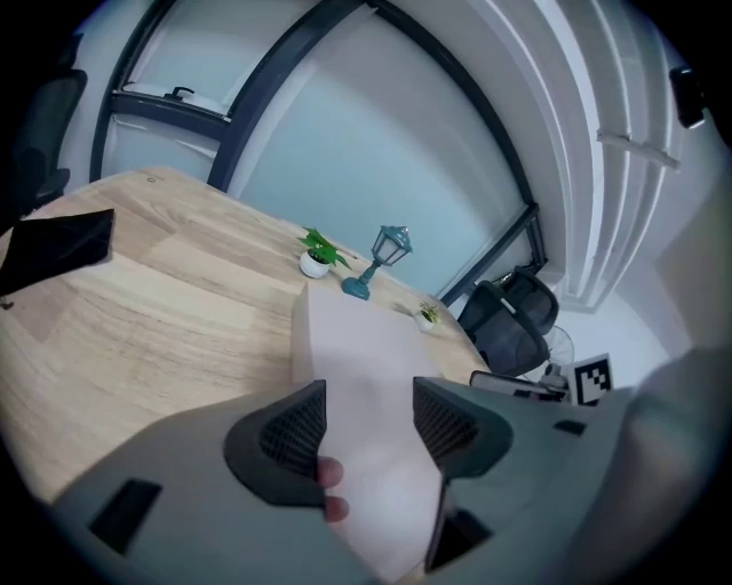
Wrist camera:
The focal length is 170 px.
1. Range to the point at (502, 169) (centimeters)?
78.7 centimeters.
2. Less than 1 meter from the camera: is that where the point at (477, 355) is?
Yes.
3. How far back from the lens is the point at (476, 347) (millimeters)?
744 millimeters.
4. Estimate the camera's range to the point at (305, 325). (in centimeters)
18.6 centimeters.
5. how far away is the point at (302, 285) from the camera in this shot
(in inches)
12.2 inches.
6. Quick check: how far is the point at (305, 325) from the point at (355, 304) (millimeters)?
93 millimeters.
